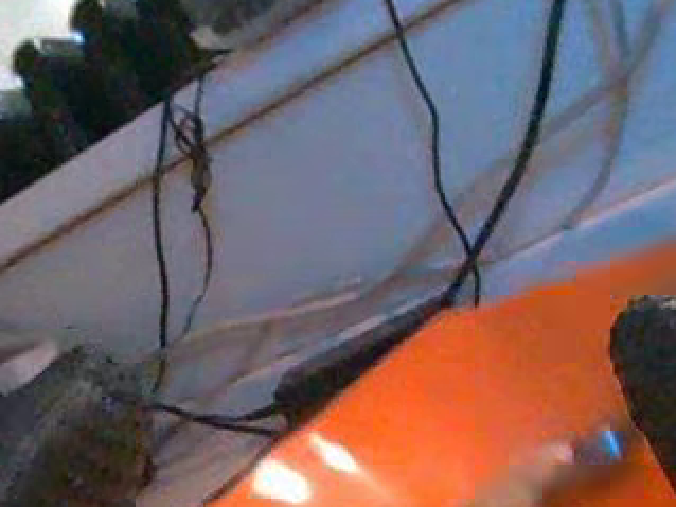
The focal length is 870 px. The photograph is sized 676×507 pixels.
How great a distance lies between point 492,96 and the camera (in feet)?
1.769

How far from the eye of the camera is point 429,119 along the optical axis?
553 mm

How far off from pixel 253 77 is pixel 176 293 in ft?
0.561

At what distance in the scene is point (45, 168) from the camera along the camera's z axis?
2.348 ft

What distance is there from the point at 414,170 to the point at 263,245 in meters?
0.121

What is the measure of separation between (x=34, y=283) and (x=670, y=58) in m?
0.486

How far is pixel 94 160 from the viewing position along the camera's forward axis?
61.8cm

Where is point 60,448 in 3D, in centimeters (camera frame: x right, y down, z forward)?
(-2.6, 1.8, 7.9)

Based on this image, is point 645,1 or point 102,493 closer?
point 102,493

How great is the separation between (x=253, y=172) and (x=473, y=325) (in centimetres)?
28.7

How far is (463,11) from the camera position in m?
0.536

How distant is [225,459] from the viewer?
577mm

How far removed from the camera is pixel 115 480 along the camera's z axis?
0.092m

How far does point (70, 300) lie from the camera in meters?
0.669

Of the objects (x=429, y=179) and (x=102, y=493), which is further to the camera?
(x=429, y=179)

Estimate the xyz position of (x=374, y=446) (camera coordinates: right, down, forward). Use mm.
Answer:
(13, 72, 315)
